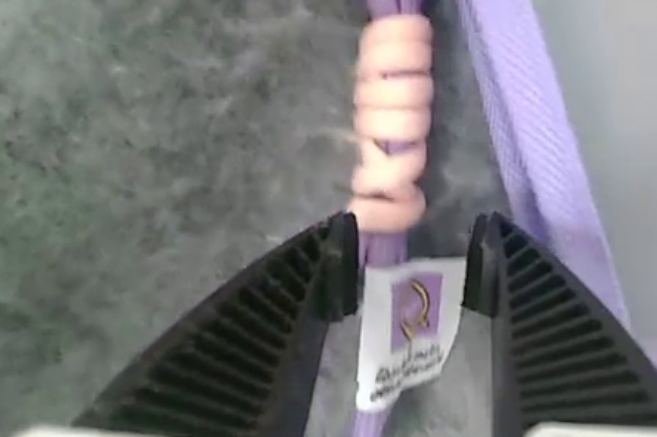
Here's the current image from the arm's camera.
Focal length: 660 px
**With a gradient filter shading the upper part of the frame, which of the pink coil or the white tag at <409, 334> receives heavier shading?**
the pink coil

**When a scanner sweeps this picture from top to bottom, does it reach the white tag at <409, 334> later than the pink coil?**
yes

